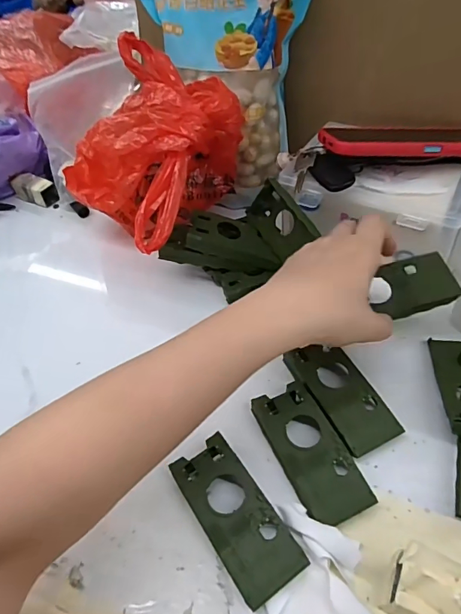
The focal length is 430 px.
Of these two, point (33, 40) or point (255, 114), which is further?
point (33, 40)

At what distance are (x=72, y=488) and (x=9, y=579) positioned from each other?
4.8 centimetres

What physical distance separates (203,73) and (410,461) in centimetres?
42.9

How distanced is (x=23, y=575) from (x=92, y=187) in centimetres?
36.2

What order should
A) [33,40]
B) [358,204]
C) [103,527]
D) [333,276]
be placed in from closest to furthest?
[333,276], [103,527], [358,204], [33,40]

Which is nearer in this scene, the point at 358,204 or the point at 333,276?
the point at 333,276

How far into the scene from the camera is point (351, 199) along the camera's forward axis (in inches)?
16.95

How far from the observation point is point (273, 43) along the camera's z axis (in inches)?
16.62

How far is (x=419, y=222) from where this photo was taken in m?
0.389

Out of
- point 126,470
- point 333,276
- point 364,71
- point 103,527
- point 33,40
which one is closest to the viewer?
point 126,470

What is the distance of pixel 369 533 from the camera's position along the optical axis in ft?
0.961

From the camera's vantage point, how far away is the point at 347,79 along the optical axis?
48.5cm

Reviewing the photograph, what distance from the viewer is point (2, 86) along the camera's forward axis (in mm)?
585

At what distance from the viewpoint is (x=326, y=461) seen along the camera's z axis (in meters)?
0.310

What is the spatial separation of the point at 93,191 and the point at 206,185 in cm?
12.2

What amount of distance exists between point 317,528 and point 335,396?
10.1 cm

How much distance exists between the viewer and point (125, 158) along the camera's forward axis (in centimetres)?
43.8

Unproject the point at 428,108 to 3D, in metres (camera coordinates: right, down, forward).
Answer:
(0.217, -0.217, 0.474)

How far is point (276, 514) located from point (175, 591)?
81mm

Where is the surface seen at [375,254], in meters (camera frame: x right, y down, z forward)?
(0.102, -0.037, 0.305)

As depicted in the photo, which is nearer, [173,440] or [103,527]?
[173,440]

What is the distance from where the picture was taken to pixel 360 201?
0.425 meters

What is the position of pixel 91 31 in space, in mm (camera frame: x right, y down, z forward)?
(-183, -363, 571)
